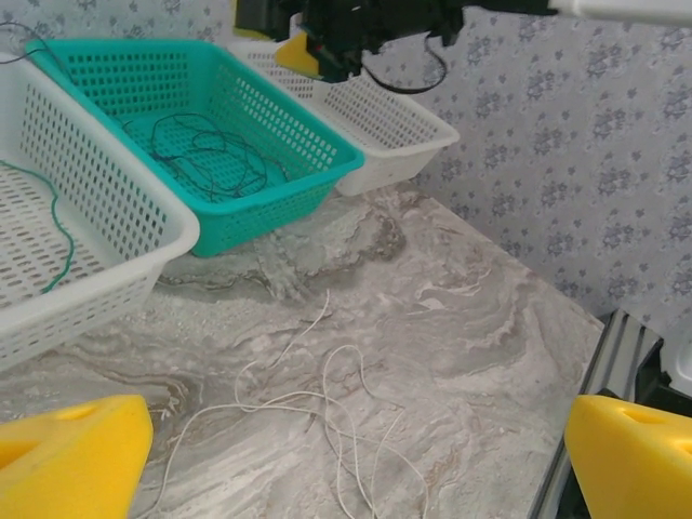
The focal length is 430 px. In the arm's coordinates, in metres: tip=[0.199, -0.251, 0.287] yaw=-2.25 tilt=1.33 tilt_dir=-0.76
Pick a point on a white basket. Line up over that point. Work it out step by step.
White basket: pixel (128, 226)
Going straight down, the gripper lands: below the picture
Offset right in the picture: about -0.162 m
Offset up in the picture: about 0.282 m
Picture right, in the arm's axes = (cos(yaw), sin(yaw)) = (cos(-2.25), sin(-2.25)) = (-0.628, -0.778)
Picture up, in the arm's axes = (-sin(yaw), cos(yaw)) = (0.778, -0.628)
Move = offset right * picture right + offset up * picture up = -0.162 * (-0.628, -0.778) + 0.282 * (0.778, -0.628) = (0.321, -0.051) m
Goal = tip + move = (0.199, -0.251) + (0.321, -0.051) = (0.520, -0.302) m
Distance to move = sqrt(0.321^2 + (-0.051)^2) = 0.325 m
Lined up to begin with (within 0.02 m)? 0.325 >= 0.02, so no
